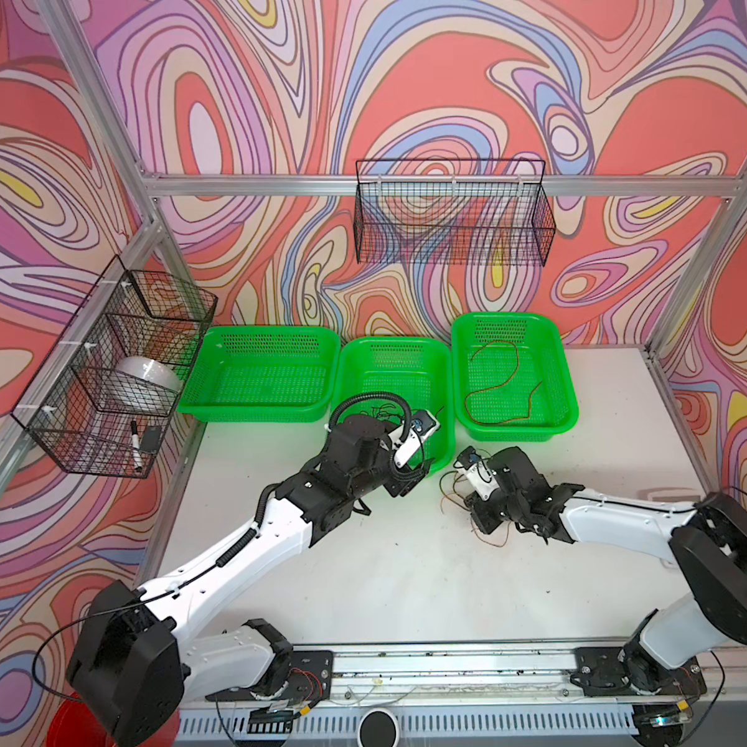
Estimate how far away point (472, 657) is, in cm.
77.9
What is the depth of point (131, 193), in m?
0.900
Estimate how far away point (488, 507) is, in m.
0.806
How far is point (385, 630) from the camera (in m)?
0.817
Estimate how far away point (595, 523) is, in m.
0.601
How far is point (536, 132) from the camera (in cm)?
88.6
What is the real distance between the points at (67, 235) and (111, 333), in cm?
16.2
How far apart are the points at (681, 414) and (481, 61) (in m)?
0.927
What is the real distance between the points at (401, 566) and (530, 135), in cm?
86.9
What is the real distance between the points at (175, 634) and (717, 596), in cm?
52.1
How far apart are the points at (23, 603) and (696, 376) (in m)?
1.361
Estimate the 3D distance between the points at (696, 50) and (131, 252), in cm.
107.7
